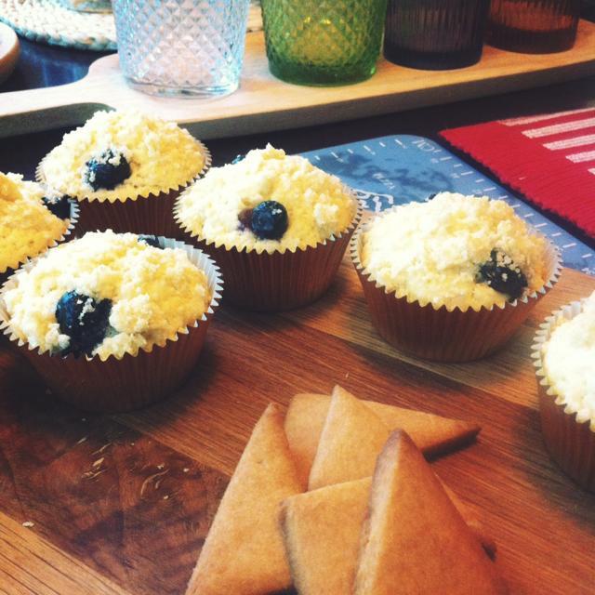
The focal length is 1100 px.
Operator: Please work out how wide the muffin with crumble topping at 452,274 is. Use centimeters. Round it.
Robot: Approximately 7cm.
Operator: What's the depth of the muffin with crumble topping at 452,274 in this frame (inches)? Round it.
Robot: Looks like 15in.
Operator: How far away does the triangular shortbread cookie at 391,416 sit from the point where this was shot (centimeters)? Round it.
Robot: Estimated at 36cm.
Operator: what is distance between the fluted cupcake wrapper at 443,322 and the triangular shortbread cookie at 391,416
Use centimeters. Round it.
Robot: roughly 5cm
